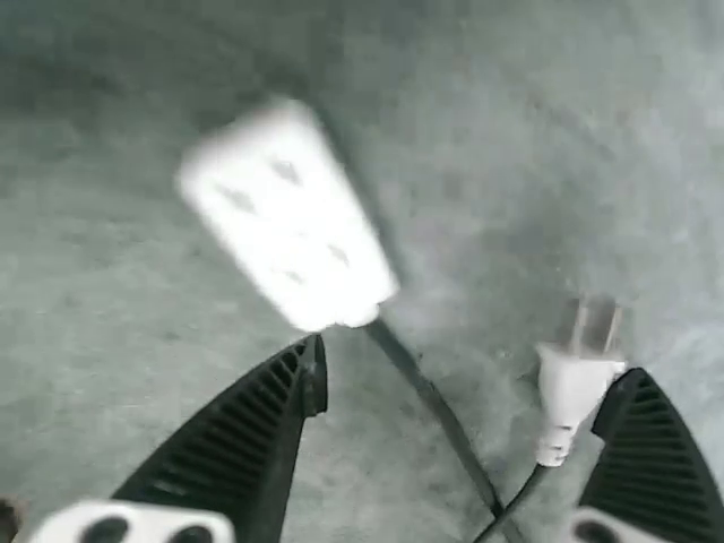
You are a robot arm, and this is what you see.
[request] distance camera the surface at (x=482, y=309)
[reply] About 15.9 centimetres.
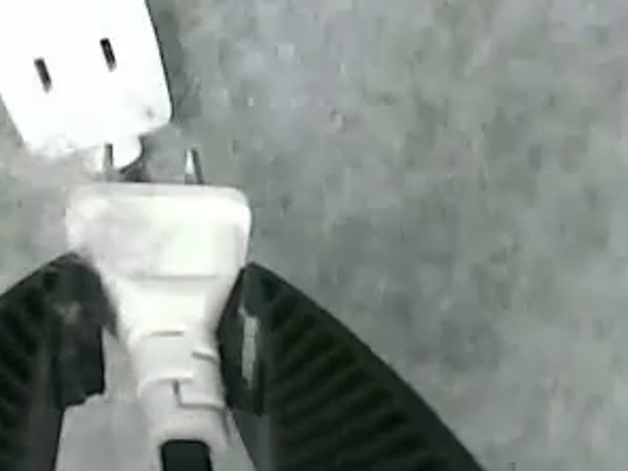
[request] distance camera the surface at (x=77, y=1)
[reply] About 16.2 centimetres.
